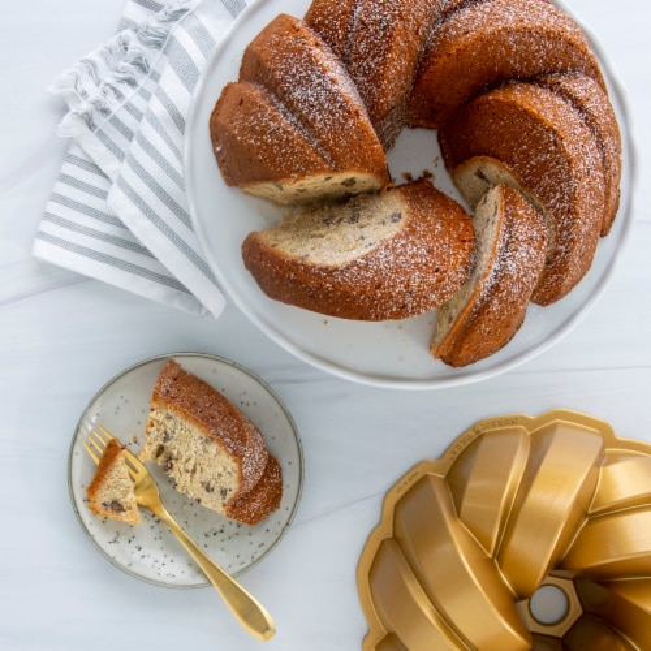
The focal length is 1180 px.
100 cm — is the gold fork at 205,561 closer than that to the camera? yes
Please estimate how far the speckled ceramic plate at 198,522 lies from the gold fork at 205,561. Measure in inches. ~1.3 in
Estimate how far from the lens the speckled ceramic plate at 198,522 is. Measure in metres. ~0.828 m
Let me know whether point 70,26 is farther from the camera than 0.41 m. yes
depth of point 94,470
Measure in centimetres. ~81.3 cm
